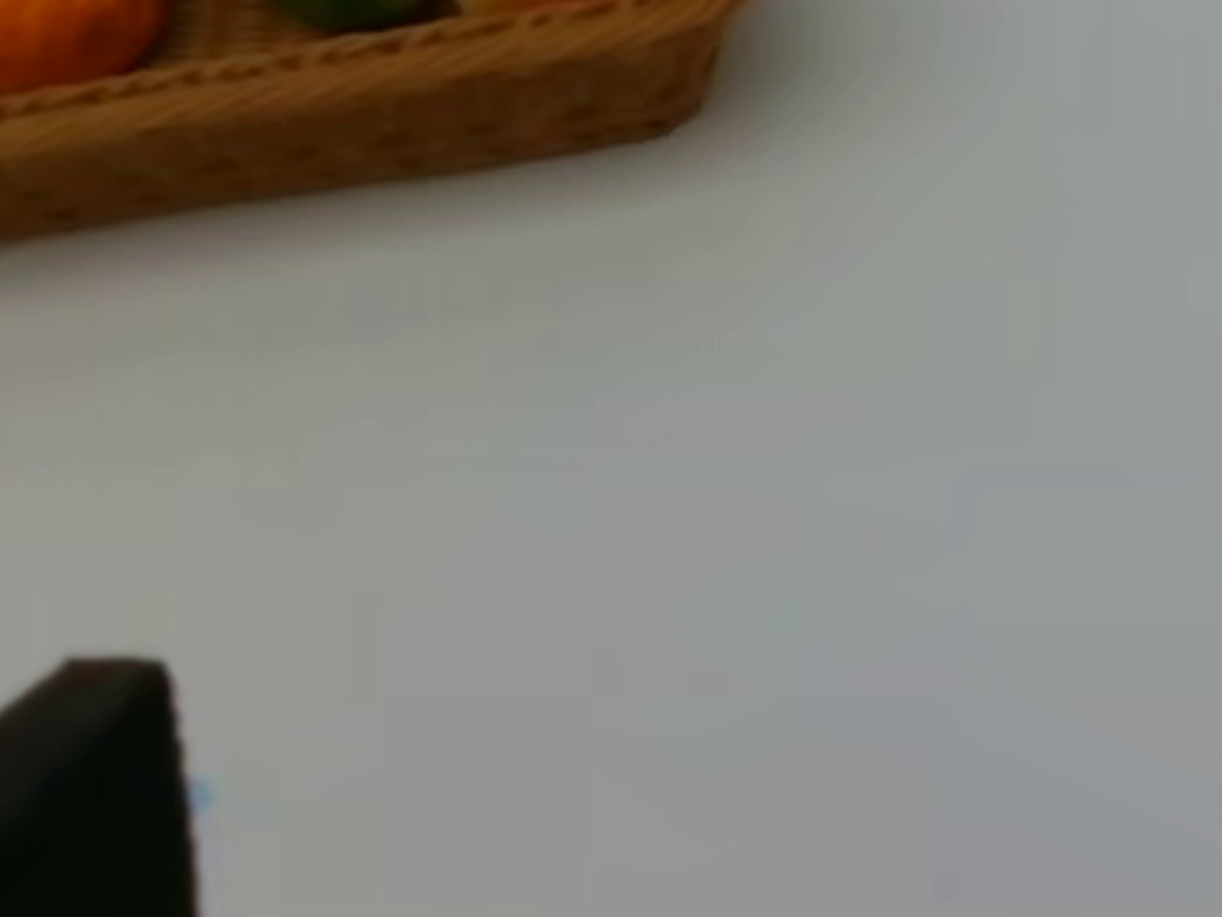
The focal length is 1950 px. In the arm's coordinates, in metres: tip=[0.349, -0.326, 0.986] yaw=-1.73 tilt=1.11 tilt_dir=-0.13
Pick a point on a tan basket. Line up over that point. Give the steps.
Tan basket: at (248, 112)
Going straight down, the gripper lands: below the picture
Offset right in the picture: about -0.158 m
Offset up in the picture: about 0.294 m
Picture right, in the arm's axes = (cos(yaw), sin(yaw)) = (cos(-1.73), sin(-1.73)) = (-0.159, -0.987)
Picture up, in the arm's axes = (-sin(yaw), cos(yaw)) = (0.987, -0.159)
Move = offset right * picture right + offset up * picture up = -0.158 * (-0.159, -0.987) + 0.294 * (0.987, -0.159) = (0.315, 0.109) m
Goal = tip + move = (0.349, -0.326) + (0.315, 0.109) = (0.664, -0.217) m
Length of the move = sqrt(0.315^2 + 0.109^2) = 0.333 m
Lined up to begin with (within 0.02 m)? 0.333 >= 0.02, so no
